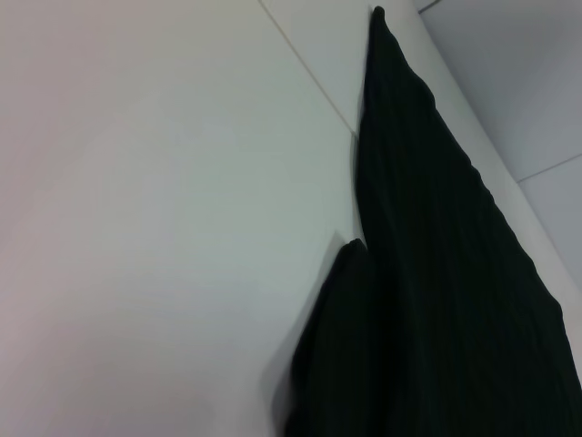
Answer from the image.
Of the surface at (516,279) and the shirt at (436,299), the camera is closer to the shirt at (436,299).
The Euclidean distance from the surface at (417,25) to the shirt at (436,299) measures 23.0 inches.
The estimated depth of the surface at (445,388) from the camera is 13.0 inches.
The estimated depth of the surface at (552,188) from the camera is 40.9 inches.
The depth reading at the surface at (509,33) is 35.0 inches.
